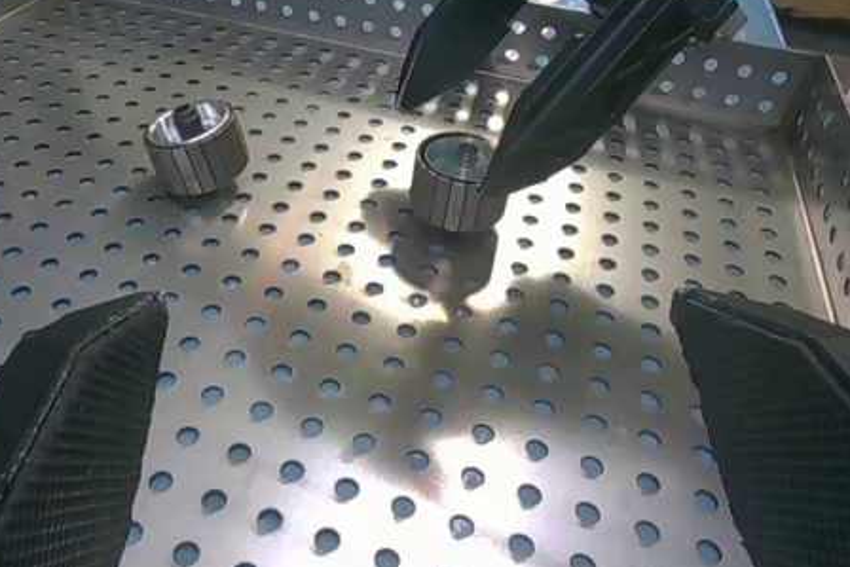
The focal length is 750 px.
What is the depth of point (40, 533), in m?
0.064
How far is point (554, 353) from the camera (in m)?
0.227
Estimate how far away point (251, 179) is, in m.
0.288
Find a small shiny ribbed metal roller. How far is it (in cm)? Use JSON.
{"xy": [196, 146], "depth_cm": 25.9}
